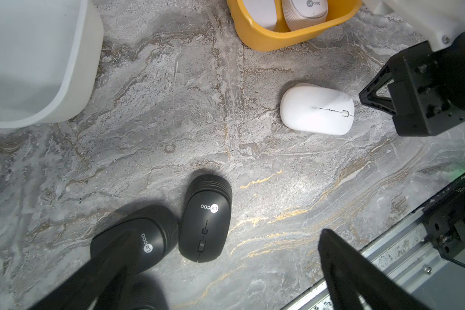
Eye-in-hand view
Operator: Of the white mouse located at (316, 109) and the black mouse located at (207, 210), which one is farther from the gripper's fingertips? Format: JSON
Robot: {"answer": "white mouse"}
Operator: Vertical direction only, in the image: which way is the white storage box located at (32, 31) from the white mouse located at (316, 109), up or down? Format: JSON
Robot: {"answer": "up"}
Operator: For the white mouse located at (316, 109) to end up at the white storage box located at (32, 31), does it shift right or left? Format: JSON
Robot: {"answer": "left"}
